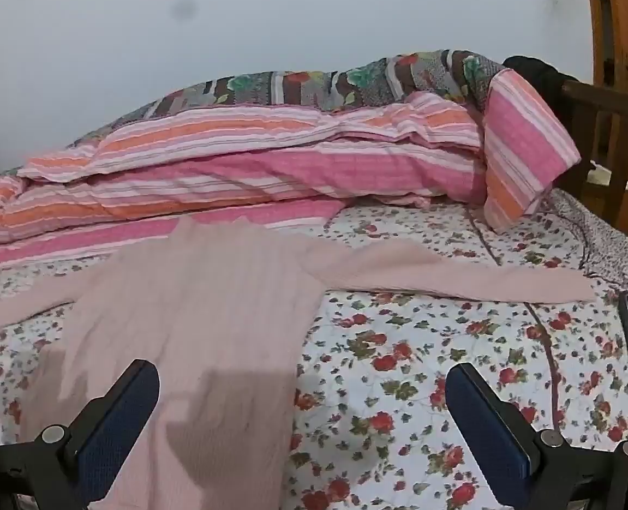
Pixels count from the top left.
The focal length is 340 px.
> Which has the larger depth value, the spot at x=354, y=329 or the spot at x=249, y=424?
spot at x=354, y=329
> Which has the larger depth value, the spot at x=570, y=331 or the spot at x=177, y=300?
spot at x=177, y=300
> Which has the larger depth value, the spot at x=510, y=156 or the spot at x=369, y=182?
spot at x=369, y=182
